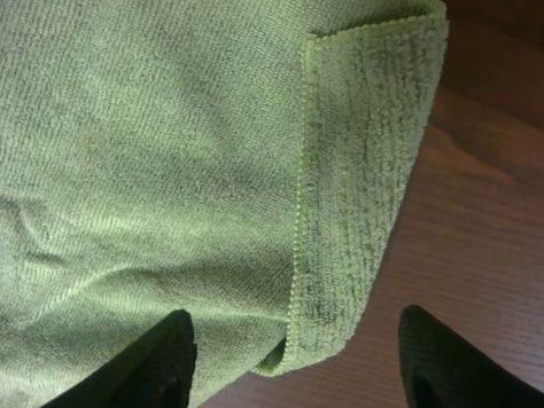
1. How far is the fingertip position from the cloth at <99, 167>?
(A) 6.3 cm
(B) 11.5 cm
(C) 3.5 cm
B
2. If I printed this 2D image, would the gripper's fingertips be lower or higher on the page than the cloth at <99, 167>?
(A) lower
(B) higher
A
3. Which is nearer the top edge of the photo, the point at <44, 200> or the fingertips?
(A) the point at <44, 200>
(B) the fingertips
A
